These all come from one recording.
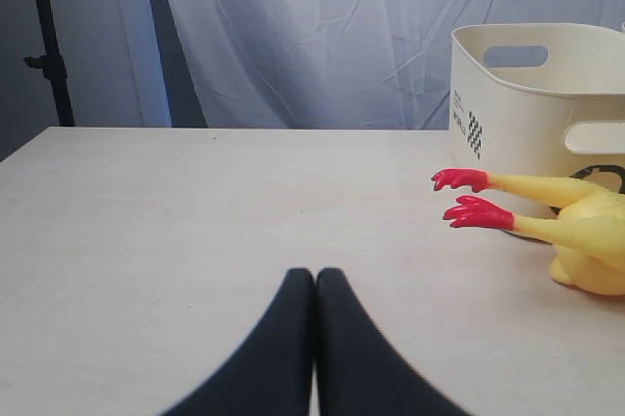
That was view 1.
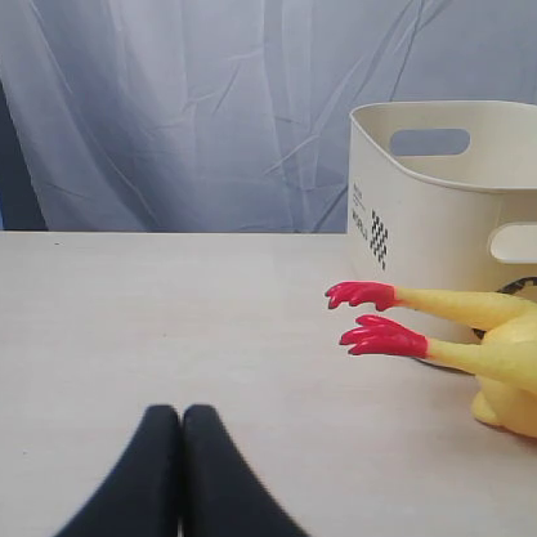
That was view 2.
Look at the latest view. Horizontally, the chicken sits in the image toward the right.
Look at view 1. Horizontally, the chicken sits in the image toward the right.
